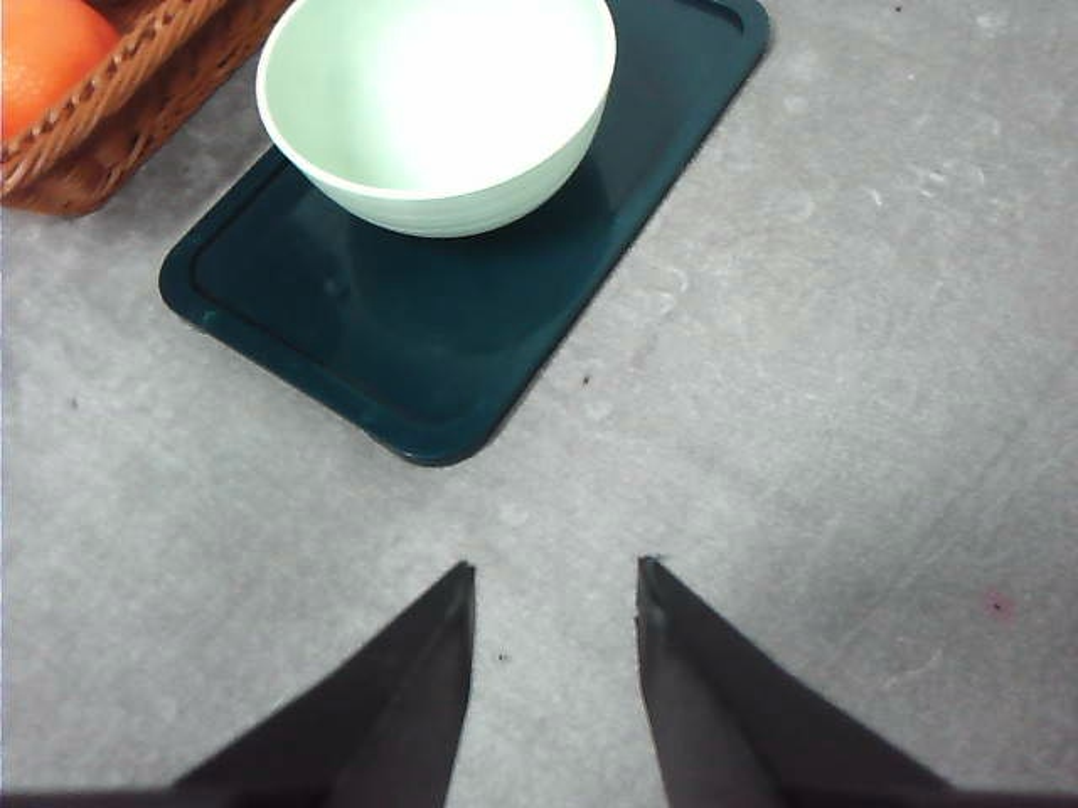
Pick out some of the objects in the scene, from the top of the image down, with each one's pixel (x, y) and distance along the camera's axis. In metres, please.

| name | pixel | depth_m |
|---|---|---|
| orange fruit | [48, 46] | 0.302 |
| brown wicker basket | [169, 56] | 0.309 |
| light green bowl | [437, 118] | 0.335 |
| dark green tray | [425, 345] | 0.302 |

